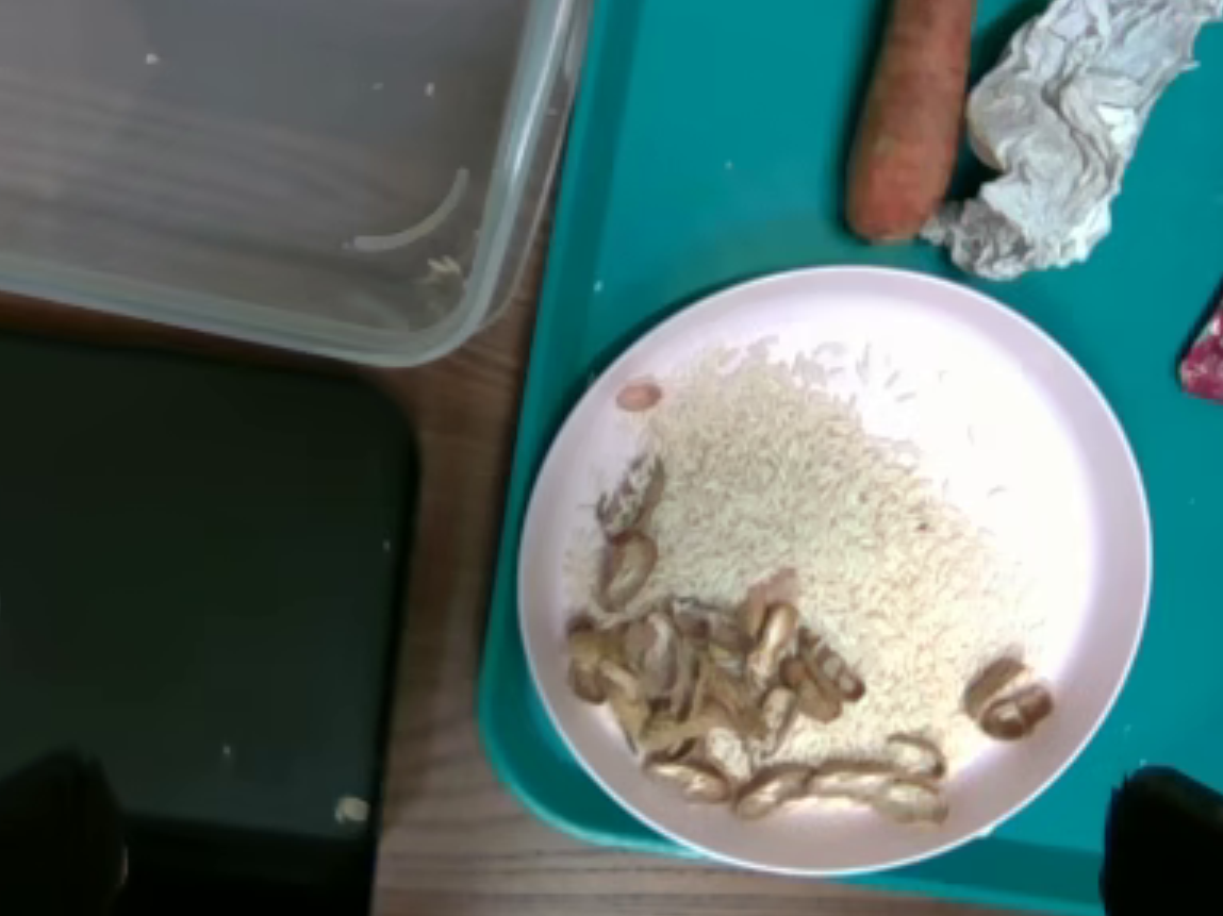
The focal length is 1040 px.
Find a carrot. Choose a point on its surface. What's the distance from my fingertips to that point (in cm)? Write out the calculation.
Where the fingertips would meet: pixel (605, 807), depth ≈ 9.5 cm
Carrot: pixel (908, 135), depth ≈ 27.4 cm
Ahead = object depth - fingertip depth = 27.4 - 9.5 = 17.9 cm
Right of the fingertips ≈ 7.8 cm
Down from the fingertips ≈ -11.5 cm
Straight-line distance = √(ahead² + right² + down²) = √(17.9² + 7.8² + (-11.5)²) = 22.7 cm
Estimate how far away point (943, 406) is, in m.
0.31
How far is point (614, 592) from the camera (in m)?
0.31
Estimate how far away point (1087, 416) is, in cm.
29.8
